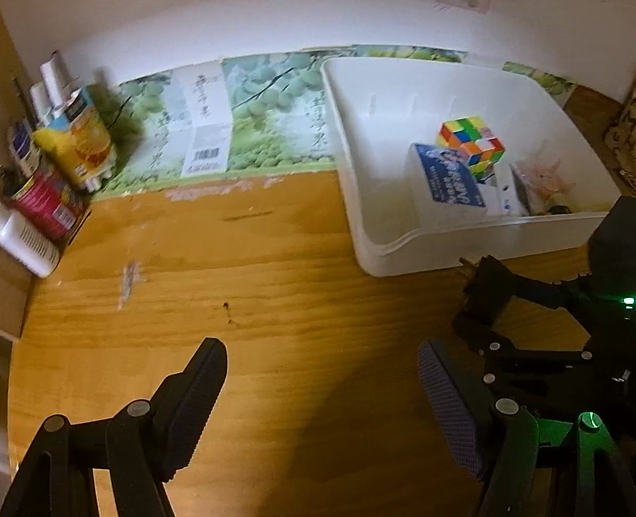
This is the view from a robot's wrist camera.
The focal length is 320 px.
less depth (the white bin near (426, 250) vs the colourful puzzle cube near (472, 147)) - The white bin.
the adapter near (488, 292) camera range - 23 centimetres.
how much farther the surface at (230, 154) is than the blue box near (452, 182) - 10 centimetres.
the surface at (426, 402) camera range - 23 centimetres.
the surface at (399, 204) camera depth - 32 centimetres.
